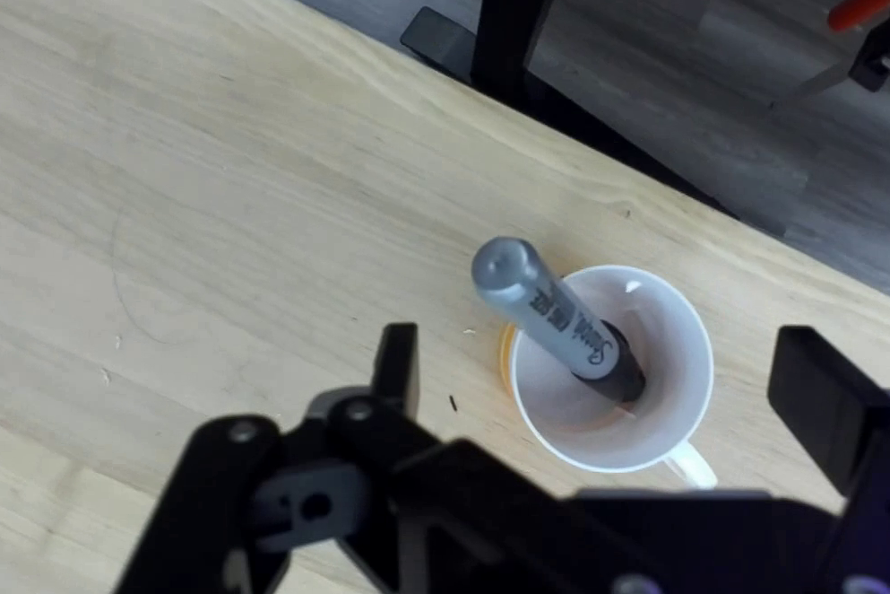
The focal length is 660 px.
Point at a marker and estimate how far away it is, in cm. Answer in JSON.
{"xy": [520, 286], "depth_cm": 18.1}
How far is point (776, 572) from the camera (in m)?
0.08
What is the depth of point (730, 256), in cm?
32.4
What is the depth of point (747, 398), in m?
0.32
